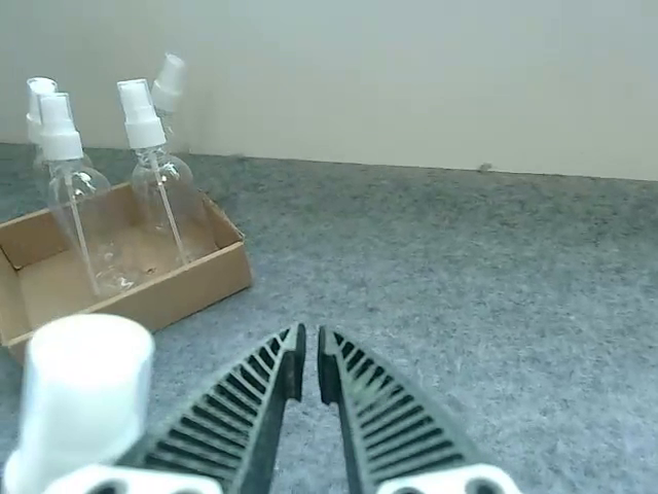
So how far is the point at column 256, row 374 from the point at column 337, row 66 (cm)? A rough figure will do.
39 centimetres
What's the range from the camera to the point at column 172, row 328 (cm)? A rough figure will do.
32 centimetres
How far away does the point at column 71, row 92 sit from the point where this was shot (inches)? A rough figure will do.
21 inches
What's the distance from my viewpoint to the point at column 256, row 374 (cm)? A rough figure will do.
10 centimetres
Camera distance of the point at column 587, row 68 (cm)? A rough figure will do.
39 centimetres
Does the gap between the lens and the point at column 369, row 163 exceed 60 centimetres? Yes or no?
no
